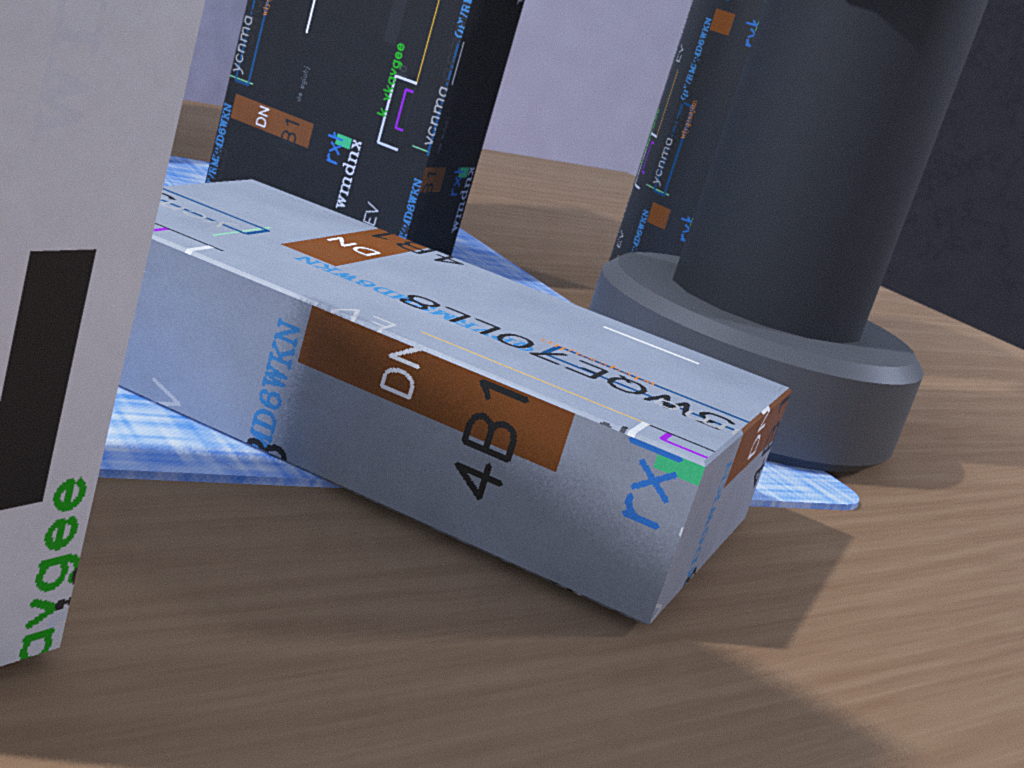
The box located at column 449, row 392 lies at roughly 0.307 m from the camera.
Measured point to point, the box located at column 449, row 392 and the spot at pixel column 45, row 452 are 0.113 m apart.
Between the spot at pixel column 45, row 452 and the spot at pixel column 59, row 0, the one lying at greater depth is the spot at pixel column 45, row 452.
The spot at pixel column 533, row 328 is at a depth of 0.349 m.
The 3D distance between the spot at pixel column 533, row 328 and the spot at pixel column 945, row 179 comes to 3.379 m.
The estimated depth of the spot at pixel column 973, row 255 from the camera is 3.510 m.
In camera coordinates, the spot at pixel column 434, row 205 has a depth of 0.521 m.
